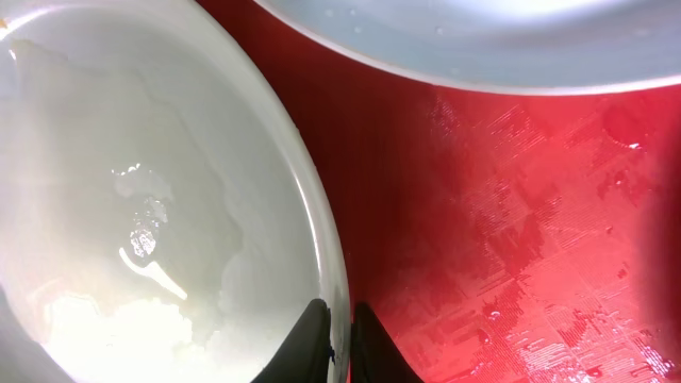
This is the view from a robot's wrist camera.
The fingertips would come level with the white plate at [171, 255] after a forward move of 23 mm.
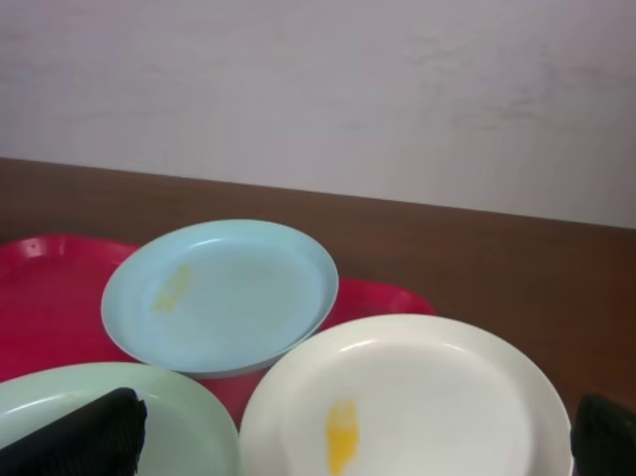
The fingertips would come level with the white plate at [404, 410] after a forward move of 146 mm.
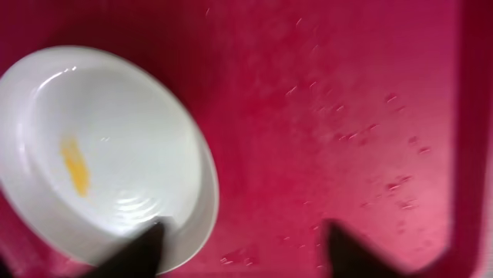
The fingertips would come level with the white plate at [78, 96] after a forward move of 110 mm.
